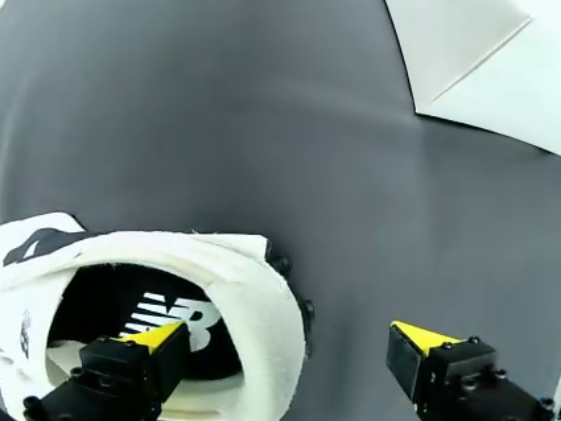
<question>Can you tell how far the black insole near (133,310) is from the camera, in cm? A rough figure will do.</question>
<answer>The black insole near (133,310) sits about 13 cm away.</answer>
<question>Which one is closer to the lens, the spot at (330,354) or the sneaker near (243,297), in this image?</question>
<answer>Pretty sure it's the sneaker near (243,297).</answer>
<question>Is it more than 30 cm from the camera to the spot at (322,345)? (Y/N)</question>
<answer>N</answer>
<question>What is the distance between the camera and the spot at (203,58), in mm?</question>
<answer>Approximately 195 mm.</answer>
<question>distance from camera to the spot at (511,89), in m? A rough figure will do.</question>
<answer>The spot at (511,89) sits about 0.13 m away.</answer>
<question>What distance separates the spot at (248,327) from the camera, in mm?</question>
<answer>Its depth is about 80 mm.</answer>
